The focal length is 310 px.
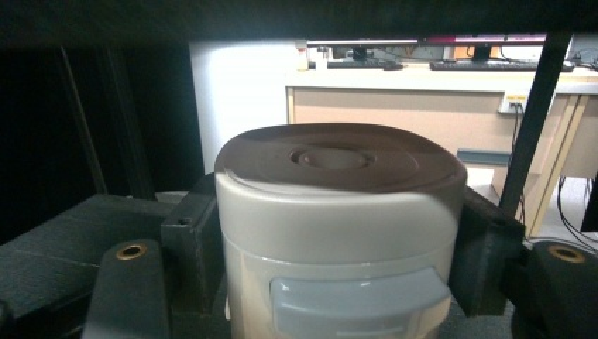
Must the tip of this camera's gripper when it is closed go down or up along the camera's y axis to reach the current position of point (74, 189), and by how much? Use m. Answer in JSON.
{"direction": "down", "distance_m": 0.101}

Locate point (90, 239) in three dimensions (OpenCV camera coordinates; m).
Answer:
(-0.184, 0.062, 0.270)

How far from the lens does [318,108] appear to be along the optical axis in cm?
151.5

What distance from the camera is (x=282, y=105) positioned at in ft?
5.093

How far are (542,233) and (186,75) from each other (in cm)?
189.0

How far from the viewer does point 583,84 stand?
3.787ft

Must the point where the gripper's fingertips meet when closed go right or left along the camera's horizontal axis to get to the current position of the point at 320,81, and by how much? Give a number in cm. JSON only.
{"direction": "right", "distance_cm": 9.5}

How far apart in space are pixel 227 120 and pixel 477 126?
121.9 cm

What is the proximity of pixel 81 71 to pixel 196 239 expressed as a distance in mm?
1716

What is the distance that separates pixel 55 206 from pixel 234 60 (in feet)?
3.724

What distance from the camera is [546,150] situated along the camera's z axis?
51.27 inches

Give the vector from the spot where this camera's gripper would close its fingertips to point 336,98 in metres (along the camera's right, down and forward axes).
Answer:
(0.172, -0.346, 1.357)

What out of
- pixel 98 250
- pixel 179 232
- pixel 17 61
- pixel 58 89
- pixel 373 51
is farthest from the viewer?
pixel 373 51

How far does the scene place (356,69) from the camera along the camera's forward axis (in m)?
1.507

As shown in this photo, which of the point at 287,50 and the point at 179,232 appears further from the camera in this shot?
the point at 287,50

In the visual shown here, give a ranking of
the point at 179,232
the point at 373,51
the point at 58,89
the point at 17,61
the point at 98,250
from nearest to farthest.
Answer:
the point at 179,232
the point at 98,250
the point at 17,61
the point at 58,89
the point at 373,51

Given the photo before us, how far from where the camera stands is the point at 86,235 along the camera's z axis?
0.276 metres

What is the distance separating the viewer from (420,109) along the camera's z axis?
1379 millimetres

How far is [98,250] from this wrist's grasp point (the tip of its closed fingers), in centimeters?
23.5

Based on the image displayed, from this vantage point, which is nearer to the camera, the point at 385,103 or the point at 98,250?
the point at 98,250

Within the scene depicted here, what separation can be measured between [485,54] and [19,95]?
2182 mm

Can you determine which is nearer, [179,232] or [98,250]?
[179,232]

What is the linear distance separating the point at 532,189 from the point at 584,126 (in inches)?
12.66

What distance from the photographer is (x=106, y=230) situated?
0.924 feet

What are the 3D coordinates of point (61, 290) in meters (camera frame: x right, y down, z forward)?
(-0.167, 0.085, 0.214)

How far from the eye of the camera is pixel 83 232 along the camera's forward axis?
279 mm

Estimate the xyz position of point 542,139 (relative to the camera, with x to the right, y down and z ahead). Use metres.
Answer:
(1.034, -0.128, 1.291)
